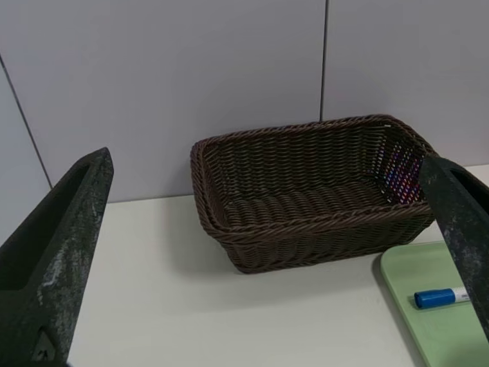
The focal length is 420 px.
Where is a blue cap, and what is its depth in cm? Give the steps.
Location: (432, 298)
Opposite edges: (414, 301), (454, 295)
Size in pixels = √((454 - 414)² + (301 - 295)²) = 40 px
Physical size ≈ 4.2 cm
Depth = focal length × physical size / size in pixels = 420 × 4.2 / 40 = 44.1 cm
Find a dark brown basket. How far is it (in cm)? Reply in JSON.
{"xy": [309, 195], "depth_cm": 59.9}
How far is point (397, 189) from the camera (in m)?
0.562
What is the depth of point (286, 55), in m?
0.528
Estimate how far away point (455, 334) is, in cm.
41.4
